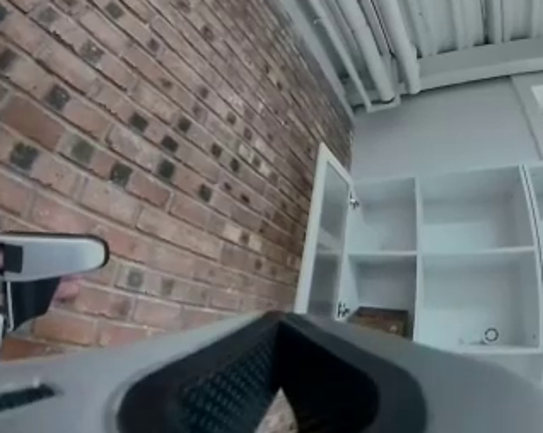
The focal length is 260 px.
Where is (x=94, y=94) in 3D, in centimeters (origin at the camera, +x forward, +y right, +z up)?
(40.4, -33.8, 22.1)

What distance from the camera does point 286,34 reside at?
3.073 ft

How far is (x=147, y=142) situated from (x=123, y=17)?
11.20 inches

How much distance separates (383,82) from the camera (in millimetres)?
1167

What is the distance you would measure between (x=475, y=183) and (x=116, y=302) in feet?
3.98

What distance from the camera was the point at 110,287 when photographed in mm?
440

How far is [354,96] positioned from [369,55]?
0.52 meters

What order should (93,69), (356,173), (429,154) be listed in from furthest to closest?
(356,173) → (429,154) → (93,69)

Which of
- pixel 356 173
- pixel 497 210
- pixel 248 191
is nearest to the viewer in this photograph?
pixel 248 191

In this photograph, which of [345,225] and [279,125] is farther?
[345,225]

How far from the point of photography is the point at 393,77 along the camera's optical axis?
1.34 metres

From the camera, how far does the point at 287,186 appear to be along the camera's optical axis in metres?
0.91

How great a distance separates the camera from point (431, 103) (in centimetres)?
134.1

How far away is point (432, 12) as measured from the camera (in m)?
1.03

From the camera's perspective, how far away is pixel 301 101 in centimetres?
102.0

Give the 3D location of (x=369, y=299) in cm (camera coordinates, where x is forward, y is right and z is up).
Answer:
(106.1, 42.2, -36.9)

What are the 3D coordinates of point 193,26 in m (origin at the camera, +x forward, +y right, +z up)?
(0.567, -0.216, 0.500)

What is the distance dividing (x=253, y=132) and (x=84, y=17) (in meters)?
0.53

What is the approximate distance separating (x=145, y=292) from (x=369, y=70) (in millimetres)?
1331

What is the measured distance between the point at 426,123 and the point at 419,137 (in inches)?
4.22

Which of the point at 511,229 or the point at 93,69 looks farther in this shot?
the point at 511,229

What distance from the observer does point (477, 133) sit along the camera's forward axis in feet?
3.66
